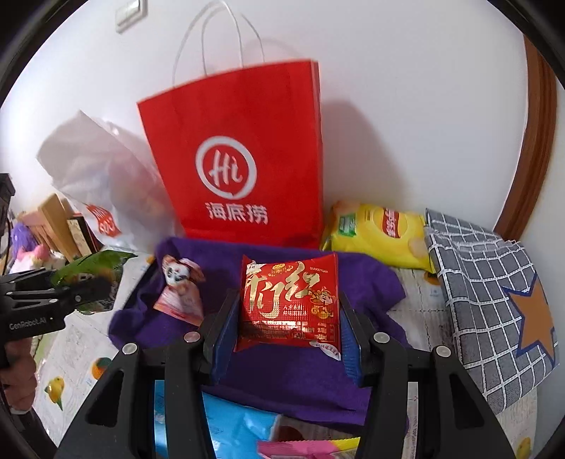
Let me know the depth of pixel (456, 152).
27.1 centimetres

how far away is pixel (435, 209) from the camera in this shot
34.9 centimetres

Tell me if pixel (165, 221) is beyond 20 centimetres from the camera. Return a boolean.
true

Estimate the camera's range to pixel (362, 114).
27.7 centimetres

